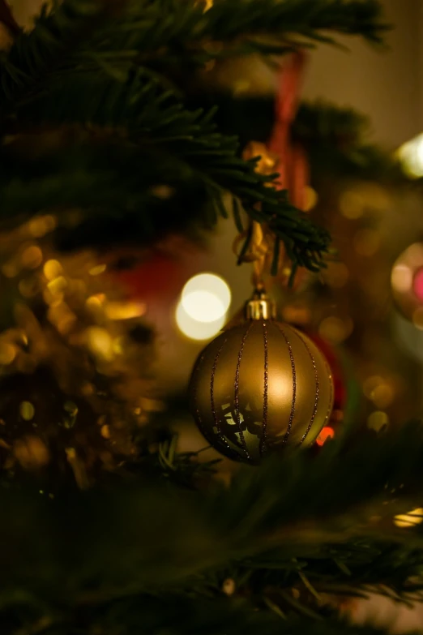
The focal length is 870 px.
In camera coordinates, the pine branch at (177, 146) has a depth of 33.9 cm.
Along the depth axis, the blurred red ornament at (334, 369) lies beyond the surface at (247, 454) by 8.9 cm.
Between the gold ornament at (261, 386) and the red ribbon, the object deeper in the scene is the red ribbon.
